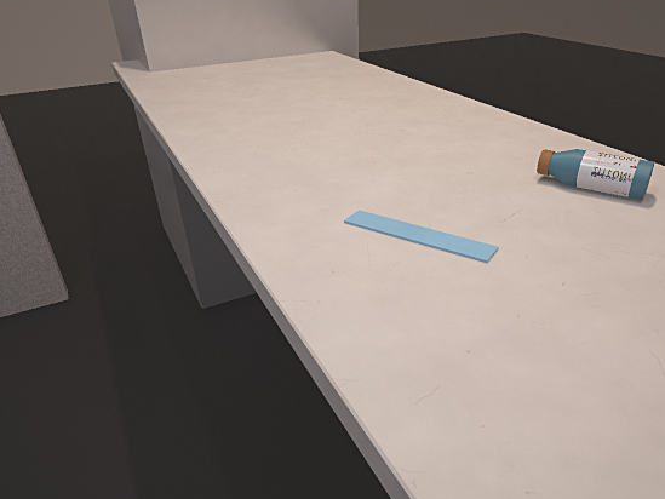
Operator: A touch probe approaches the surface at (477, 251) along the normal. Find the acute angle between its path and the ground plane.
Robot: 88 degrees
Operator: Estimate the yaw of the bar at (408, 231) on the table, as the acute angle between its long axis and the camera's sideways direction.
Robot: 35 degrees
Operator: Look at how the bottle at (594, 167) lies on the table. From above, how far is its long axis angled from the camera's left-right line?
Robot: 36 degrees
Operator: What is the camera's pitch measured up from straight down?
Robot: 60 degrees
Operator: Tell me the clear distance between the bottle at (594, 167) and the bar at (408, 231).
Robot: 17.5cm
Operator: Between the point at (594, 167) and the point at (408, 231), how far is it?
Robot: 23.8cm
